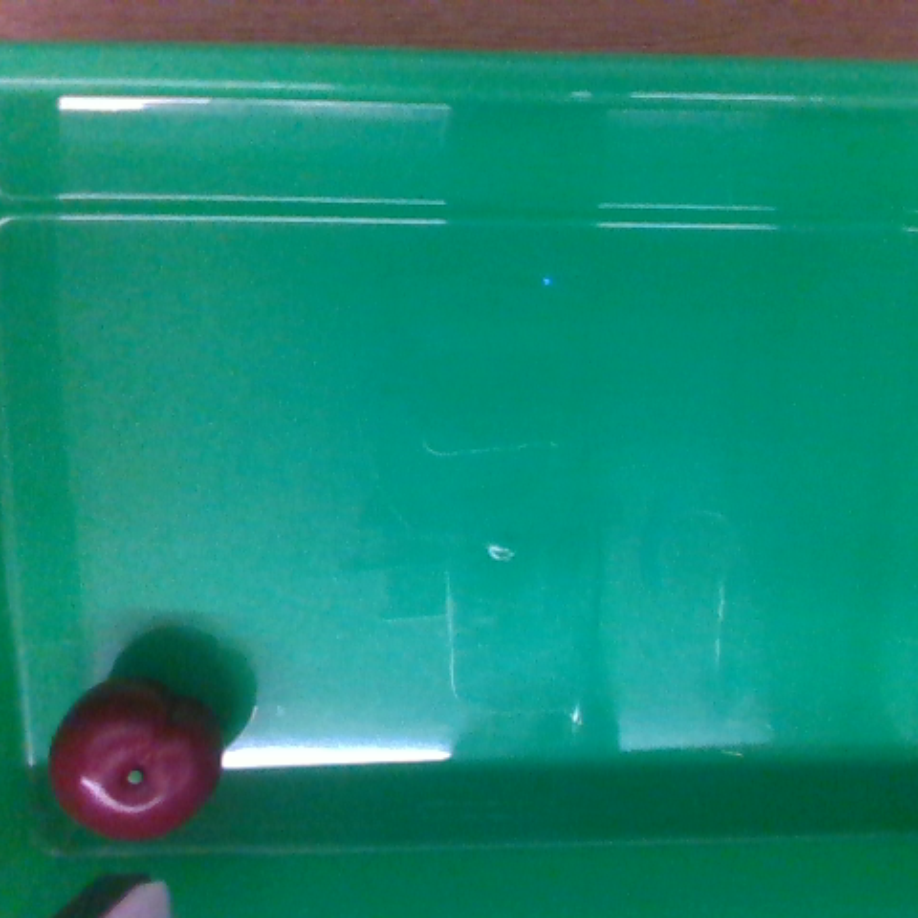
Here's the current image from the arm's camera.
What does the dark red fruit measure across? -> Around 5.3 centimeters across.
